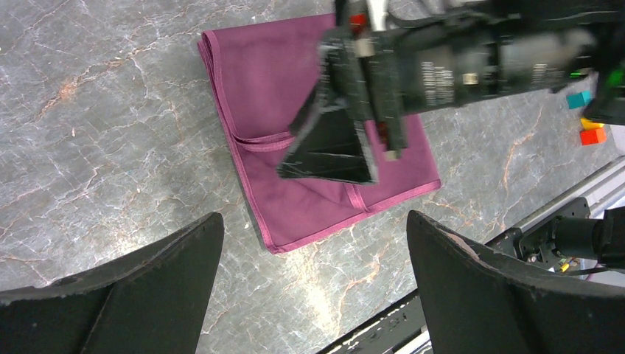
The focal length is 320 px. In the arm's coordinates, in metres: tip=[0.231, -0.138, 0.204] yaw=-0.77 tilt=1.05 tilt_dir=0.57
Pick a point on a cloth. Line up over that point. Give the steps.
Cloth: at (259, 57)
Where the gripper would land: (244, 217)
Error right in the picture ≈ 0.010 m
Error up in the picture ≈ 0.175 m
Picture right, in the arm's axes = (cos(yaw), sin(yaw)) = (cos(-0.77), sin(-0.77)) = (0.718, -0.696)
Picture up, in the arm's axes = (-sin(yaw), cos(yaw)) = (0.696, 0.718)
Move = error right × picture right + error up × picture up = 0.010 × (0.718, -0.696) + 0.175 × (0.696, 0.718) = (0.129, 0.119) m
Goal = tip + move = (0.231, -0.138) + (0.129, 0.119) = (0.360, -0.019) m
Distance to move = √(0.129² + 0.119²) = 0.176 m
Lined up before the move (within 0.02 m)? 0.176 ≥ 0.02, so no
